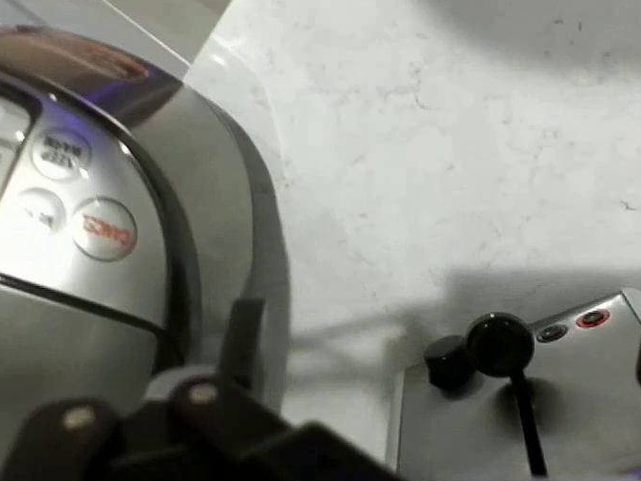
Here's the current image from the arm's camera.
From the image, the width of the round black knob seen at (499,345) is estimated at 3 centimetres.
